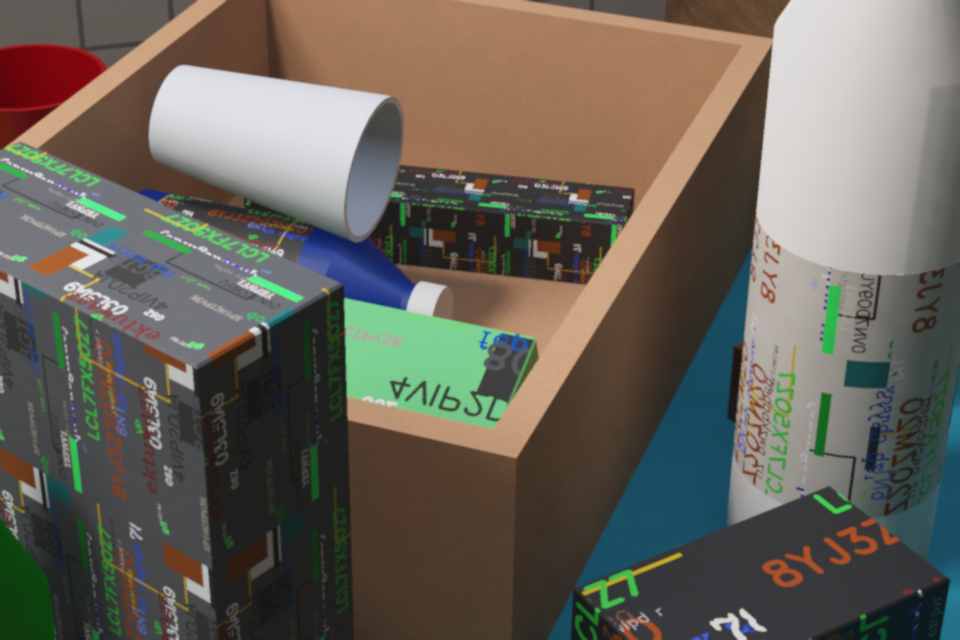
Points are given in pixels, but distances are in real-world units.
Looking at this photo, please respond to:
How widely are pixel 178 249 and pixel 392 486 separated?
16.1cm

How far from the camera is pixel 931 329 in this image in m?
0.75

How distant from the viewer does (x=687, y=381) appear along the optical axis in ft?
3.13

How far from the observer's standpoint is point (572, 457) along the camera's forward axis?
0.77m

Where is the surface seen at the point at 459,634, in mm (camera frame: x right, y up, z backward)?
(-8, -120, -743)

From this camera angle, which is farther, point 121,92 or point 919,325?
point 121,92

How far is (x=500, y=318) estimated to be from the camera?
3.268 ft

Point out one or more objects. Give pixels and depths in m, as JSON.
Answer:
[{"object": "cup", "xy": [283, 144], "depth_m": 0.896}]

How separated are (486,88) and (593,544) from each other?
12.85 inches

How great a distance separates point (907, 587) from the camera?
0.70 m

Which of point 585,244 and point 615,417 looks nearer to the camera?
point 615,417

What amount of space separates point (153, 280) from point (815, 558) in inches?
10.84

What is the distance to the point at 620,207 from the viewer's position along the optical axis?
1018mm

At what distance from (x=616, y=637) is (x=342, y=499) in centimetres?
12.3

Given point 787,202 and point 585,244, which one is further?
point 585,244

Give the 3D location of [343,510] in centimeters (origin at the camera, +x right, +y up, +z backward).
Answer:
(-4.3, -6.0, -62.0)

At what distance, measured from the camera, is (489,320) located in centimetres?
99.4

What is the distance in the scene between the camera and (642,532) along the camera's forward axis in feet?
2.79
